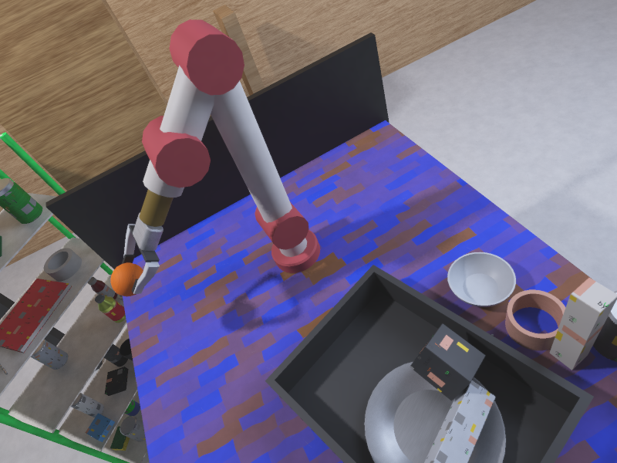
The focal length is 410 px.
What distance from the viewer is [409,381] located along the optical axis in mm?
720

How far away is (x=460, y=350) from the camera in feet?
2.113

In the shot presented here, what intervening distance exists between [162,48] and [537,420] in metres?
2.452

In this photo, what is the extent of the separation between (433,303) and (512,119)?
6.643 feet

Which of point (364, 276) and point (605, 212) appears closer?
point (364, 276)

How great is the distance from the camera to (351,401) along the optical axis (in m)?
0.736

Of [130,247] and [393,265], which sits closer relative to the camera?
[130,247]

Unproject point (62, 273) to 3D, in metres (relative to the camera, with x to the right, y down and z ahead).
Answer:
(-0.824, 0.141, 1.386)

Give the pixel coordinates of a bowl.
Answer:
[481,279]

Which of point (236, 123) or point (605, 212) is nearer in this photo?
point (236, 123)

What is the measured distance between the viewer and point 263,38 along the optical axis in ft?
8.238

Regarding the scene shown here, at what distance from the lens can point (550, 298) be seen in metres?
0.709

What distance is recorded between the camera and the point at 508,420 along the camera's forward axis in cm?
65.0

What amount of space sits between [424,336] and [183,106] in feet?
1.901

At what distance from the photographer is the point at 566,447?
0.611 meters

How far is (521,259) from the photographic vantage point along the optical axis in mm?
822

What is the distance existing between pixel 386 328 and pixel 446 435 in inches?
9.46

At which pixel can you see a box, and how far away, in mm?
(582, 322), 574 mm

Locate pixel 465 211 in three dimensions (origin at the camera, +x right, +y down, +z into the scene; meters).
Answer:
(0.355, -0.046, 0.937)
